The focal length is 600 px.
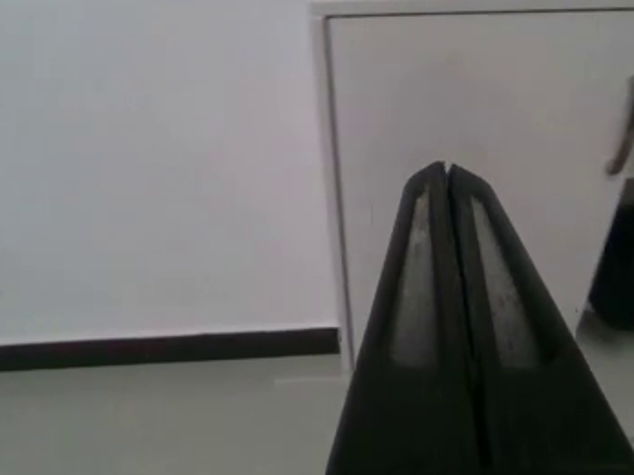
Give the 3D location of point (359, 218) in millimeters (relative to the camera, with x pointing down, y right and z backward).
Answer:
(-15, 34, -465)

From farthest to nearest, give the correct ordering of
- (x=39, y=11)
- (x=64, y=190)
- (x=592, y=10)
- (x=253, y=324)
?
(x=253, y=324) → (x=64, y=190) → (x=39, y=11) → (x=592, y=10)

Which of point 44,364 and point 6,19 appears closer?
point 6,19

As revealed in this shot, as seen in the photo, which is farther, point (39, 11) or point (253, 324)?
point (253, 324)

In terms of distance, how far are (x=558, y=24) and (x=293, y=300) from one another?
2.227ft

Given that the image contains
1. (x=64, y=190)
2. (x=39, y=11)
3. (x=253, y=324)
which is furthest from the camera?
(x=253, y=324)

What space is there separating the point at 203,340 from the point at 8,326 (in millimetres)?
301

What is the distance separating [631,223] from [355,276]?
0.430 metres

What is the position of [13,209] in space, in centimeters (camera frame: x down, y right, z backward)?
(-3.9, -39.5, -84.1)

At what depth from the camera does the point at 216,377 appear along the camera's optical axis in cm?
104.4

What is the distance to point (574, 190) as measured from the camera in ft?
1.488

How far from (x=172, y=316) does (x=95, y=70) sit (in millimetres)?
436

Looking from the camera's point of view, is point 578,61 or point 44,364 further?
point 44,364

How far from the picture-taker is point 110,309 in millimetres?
986

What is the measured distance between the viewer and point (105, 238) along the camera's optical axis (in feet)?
2.873

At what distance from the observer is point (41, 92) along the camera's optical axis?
71.4cm

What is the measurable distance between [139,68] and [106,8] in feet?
0.234

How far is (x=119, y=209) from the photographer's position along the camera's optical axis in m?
0.836

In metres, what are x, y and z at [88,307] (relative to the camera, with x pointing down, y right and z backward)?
(0.108, -0.349, -0.983)

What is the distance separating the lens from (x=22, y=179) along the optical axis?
0.805 meters

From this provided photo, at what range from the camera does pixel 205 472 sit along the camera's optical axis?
93.8 cm

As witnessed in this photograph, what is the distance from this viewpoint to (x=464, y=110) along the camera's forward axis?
398 mm

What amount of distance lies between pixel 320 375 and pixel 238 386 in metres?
0.137
